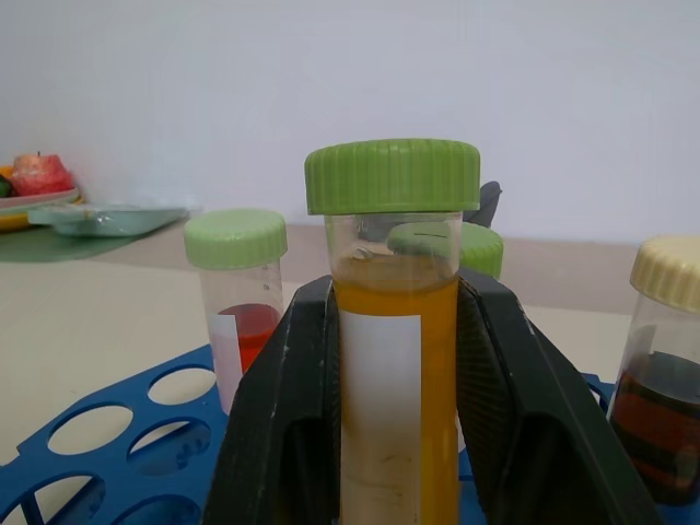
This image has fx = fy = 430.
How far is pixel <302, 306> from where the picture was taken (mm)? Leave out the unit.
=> 78
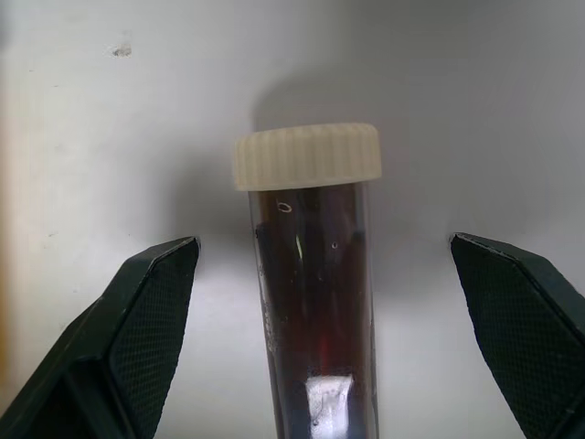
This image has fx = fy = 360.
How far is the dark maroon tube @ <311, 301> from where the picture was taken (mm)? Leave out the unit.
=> 82
